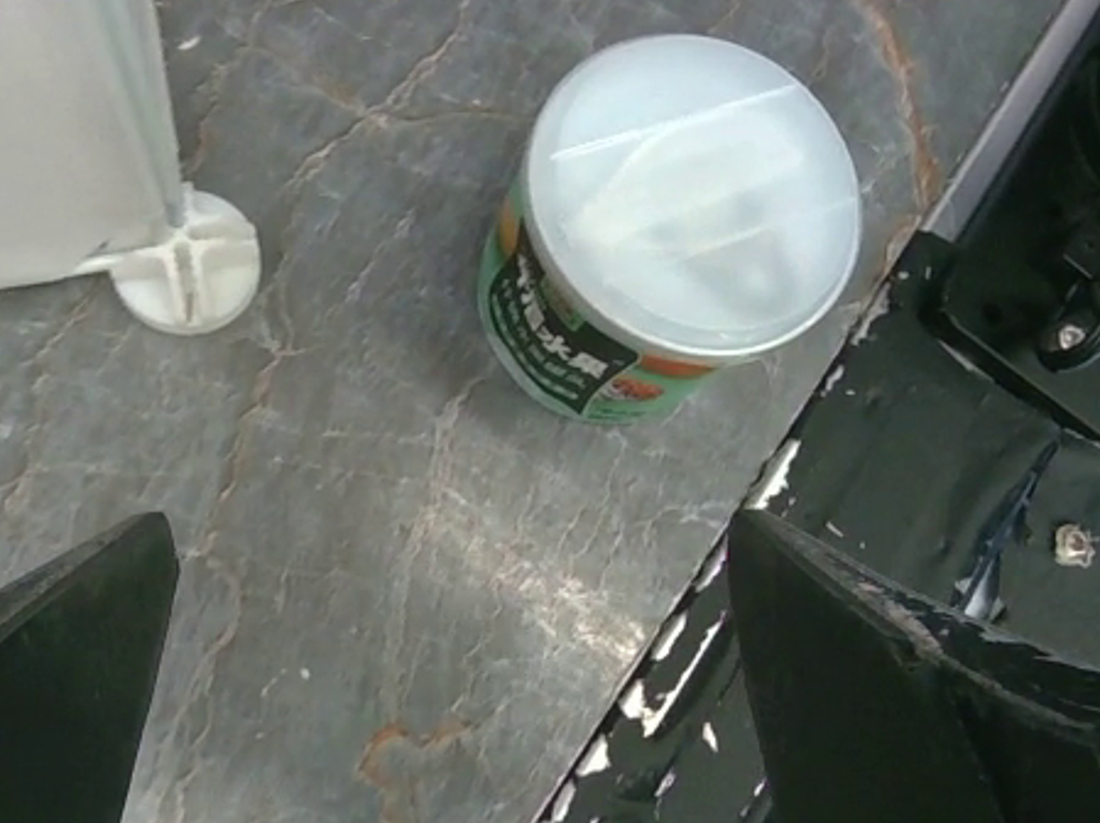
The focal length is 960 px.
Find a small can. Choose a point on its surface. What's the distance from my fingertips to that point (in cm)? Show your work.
Where the fingertips would meet: at (445, 536), depth ≈ 14.9 cm
Small can: at (677, 229), depth ≈ 18.1 cm
Forward = object depth − fingertip depth = 18.1 − 14.9 = 3.2 cm
Right of the fingertips ≈ 4.3 cm
Down from the fingertips ≈ -5.4 cm
Straight-line distance = √(forward² + right² + down²) = √(3.2² + 4.3² + (-5.4)²) = 7.6 cm
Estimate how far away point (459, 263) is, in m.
0.25
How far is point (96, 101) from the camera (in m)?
0.16
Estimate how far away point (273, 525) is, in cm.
22.6
